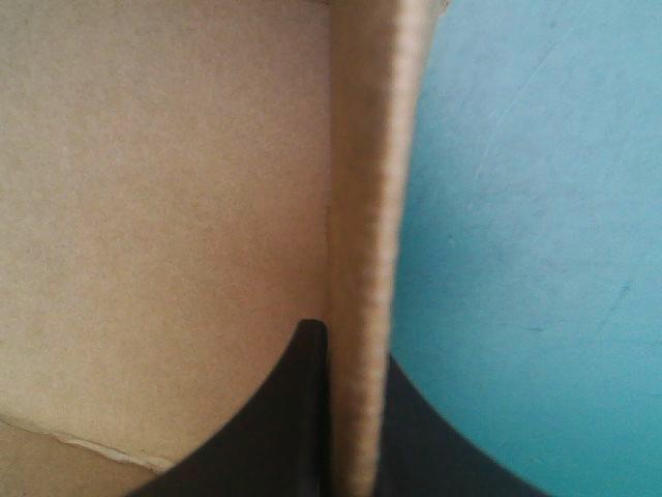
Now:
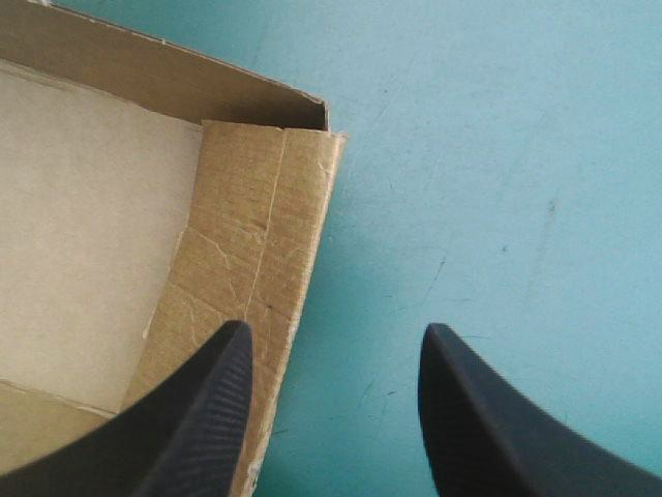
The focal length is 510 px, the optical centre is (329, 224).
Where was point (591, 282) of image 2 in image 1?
out of view
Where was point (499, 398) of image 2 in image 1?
on the gripper
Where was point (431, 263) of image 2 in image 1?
[606, 286]
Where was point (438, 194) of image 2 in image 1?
[627, 183]
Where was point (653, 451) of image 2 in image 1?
out of view
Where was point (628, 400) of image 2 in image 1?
out of view
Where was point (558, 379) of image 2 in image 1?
out of view
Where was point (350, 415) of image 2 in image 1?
hidden
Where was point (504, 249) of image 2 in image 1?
out of view
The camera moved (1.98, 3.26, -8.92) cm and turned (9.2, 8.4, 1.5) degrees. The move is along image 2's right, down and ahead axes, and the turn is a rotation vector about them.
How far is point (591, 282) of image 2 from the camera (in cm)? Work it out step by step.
Match in image 1: out of view, so can't triangulate
Depth ~ 30.3 cm
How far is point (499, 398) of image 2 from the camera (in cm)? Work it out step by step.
Match in image 1: it moves with the camera, so can't triangulate
Depth ~ 8.7 cm
